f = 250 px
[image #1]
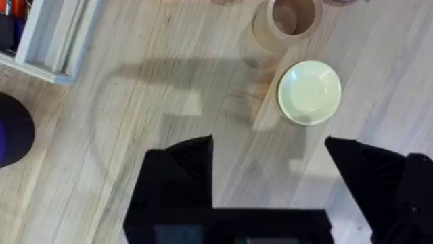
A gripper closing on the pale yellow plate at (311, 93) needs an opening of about 8.2 cm.
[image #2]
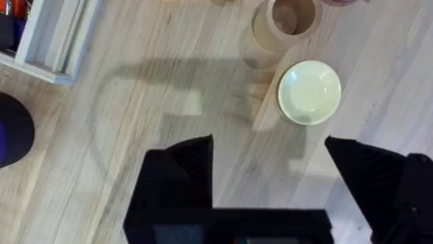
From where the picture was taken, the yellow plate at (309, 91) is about 31.3 cm away.
